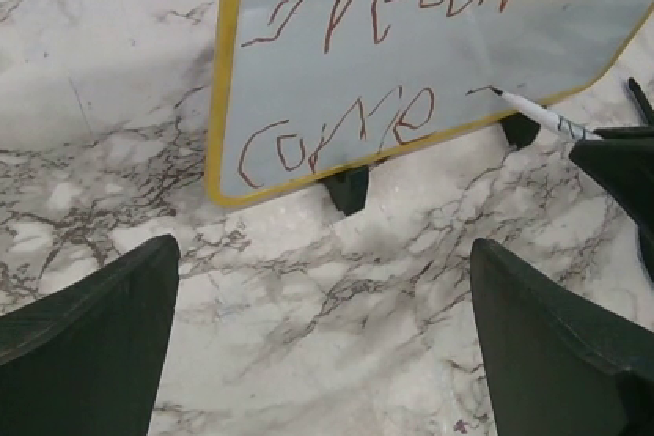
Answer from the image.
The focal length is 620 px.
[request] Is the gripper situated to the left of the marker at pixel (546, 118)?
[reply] yes
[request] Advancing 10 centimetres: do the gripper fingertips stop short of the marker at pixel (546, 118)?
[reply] yes
